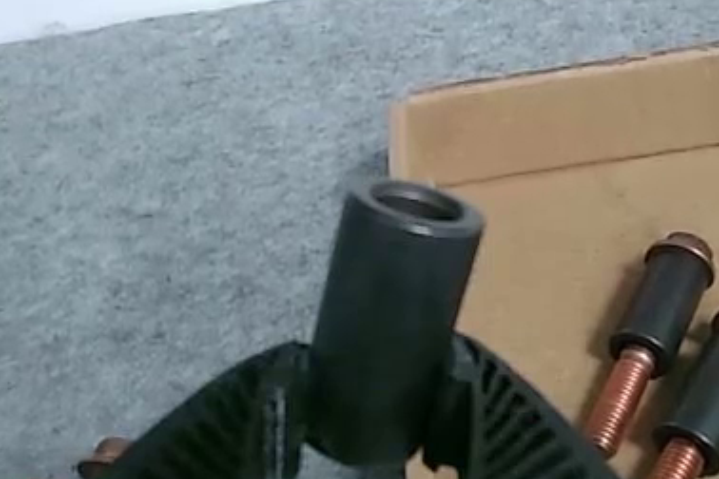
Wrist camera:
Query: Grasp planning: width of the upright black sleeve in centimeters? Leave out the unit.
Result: 1.9
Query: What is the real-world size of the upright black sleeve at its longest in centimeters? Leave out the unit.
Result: 4.1
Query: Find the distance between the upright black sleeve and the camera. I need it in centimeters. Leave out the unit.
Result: 11.3
